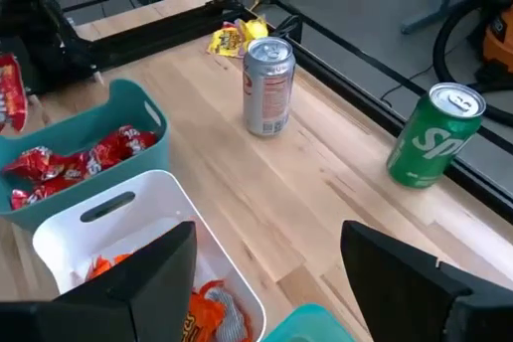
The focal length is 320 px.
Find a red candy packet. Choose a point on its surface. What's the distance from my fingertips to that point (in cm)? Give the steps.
Where the fingertips would meet: pixel (274, 234), depth ≈ 10.9 cm
Red candy packet: pixel (3, 79), depth ≈ 29.9 cm
Forward = object depth − fingertip depth = 29.9 − 10.9 = 19.0 cm
Right of the fingertips ≈ -23.6 cm
Down from the fingertips ≈ -11.3 cm
Total distance = √(forward² + right² + down²) = √(19.0² + (-23.6)² + (-11.3)²) = 32.3 cm
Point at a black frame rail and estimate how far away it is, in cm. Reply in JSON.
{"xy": [127, 46], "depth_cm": 59.3}
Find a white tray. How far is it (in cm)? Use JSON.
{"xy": [72, 240], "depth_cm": 32.1}
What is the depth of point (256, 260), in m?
0.36
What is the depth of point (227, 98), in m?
0.52
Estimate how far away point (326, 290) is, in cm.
33.6
